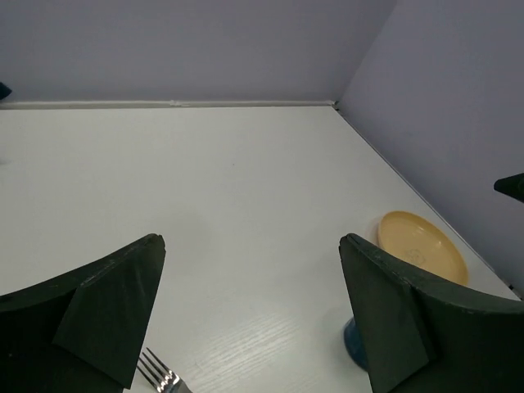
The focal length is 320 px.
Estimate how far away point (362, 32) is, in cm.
85.7
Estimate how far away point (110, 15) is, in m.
0.539
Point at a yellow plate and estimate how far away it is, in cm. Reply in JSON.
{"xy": [408, 237], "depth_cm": 66.8}
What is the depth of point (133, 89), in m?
0.663
